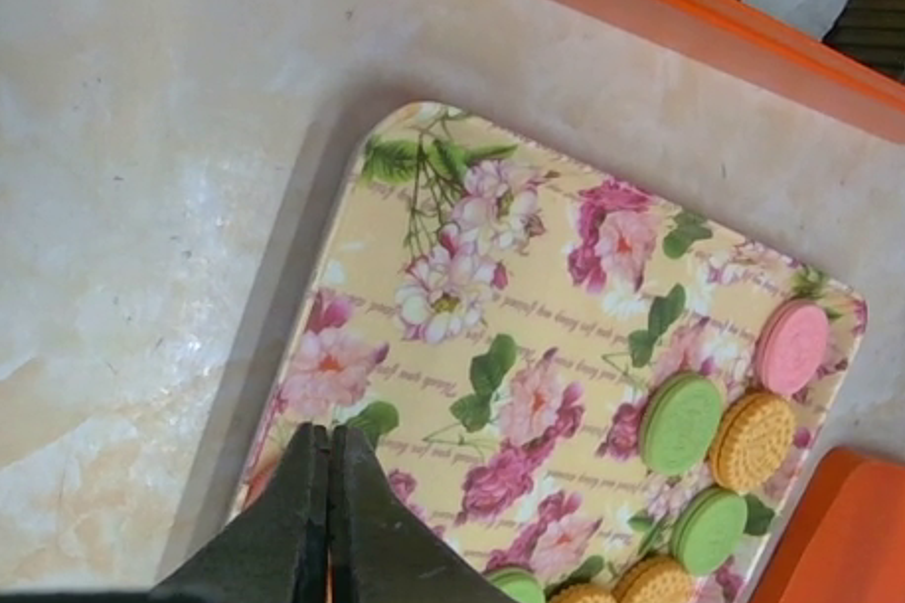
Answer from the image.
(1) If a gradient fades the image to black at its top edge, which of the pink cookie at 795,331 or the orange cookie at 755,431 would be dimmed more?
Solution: The pink cookie.
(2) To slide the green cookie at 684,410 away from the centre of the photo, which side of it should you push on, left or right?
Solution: Left.
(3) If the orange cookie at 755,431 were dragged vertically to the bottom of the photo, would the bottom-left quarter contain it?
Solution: No.
